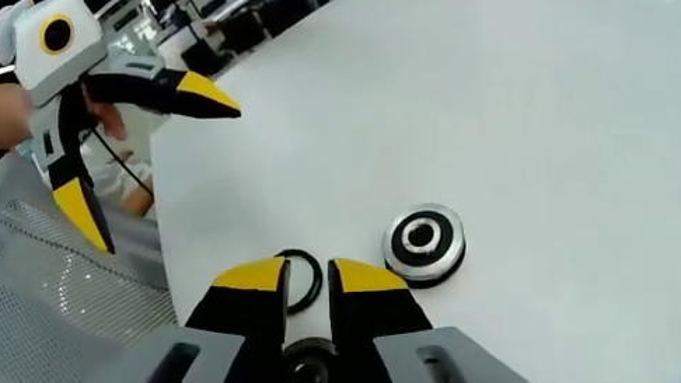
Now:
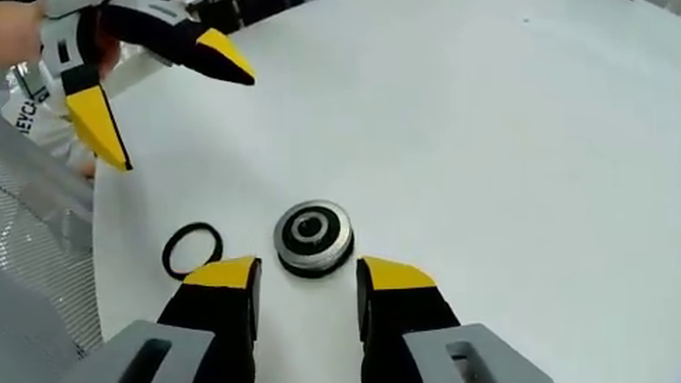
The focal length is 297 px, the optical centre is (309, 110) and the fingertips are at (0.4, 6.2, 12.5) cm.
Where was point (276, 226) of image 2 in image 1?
[383, 238]
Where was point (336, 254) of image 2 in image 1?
[451, 262]
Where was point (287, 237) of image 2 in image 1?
[398, 249]
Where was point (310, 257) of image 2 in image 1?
[425, 268]
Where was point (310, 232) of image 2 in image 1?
[422, 241]
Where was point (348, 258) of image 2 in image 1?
[460, 264]
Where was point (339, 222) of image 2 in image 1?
[452, 226]
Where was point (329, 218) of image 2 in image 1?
[441, 223]
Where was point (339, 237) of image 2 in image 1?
[453, 243]
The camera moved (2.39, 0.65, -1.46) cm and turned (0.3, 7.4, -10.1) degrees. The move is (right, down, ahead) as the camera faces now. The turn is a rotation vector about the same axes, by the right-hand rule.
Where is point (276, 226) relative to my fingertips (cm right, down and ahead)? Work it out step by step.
Same point in image 1: (383, 238)
Lens distortion: too large to triangulate
Depth by eye ≈ 15.2 cm
Right of the camera ≈ -1.8 cm
Down from the camera ≈ 6.3 cm
Offset = (right, down, depth) - fingertips = (-1.8, 6.3, 15.2) - (0.4, 6.2, 12.5) = (-2.2, 0.1, 2.7) cm
Between the fingers? no
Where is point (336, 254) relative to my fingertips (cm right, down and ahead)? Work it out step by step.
Same point in image 1: (451, 262)
Lens distortion: too large to triangulate
Depth by eye ≈ 13.2 cm
Right of the camera ≈ 1.3 cm
Down from the camera ≈ 7.0 cm
Offset = (right, down, depth) - fingertips = (1.3, 7.0, 13.2) - (0.4, 6.2, 12.5) = (0.9, 0.8, 0.7) cm
Between the fingers? maybe
